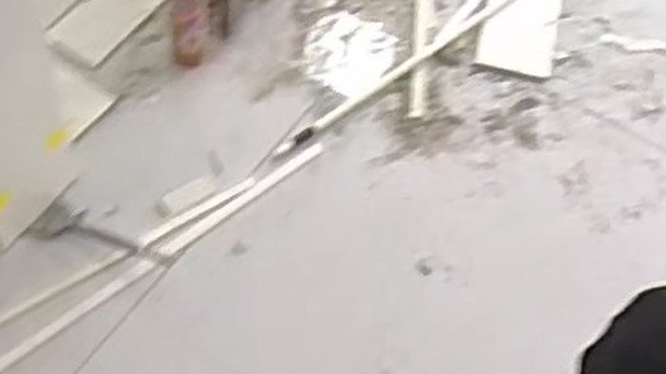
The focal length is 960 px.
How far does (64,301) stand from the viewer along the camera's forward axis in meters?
1.365

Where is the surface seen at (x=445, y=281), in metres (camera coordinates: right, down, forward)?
(0.163, 0.140, 1.437)

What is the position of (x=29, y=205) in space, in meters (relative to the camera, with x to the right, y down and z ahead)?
(-0.444, 0.027, 1.365)

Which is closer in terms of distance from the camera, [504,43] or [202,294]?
[202,294]

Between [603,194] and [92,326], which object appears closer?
[92,326]

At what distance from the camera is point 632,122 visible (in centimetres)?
155.2

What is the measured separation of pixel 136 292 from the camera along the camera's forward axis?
138.1 centimetres

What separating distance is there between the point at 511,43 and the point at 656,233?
0.377 meters

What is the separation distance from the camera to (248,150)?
4.902ft

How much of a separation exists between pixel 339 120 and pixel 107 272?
0.442m

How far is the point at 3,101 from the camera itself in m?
1.201

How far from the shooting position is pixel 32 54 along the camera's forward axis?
124.2 cm

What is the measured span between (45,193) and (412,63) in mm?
627

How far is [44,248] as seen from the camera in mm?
1402

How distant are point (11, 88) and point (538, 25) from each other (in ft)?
2.863

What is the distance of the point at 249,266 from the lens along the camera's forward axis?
1.413m

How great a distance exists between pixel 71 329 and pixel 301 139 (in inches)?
18.36

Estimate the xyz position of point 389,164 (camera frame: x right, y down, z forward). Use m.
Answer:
(0.087, -0.035, 1.522)

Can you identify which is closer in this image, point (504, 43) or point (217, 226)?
point (217, 226)

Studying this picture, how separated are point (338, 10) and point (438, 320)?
551 mm

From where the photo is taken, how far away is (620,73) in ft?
5.314
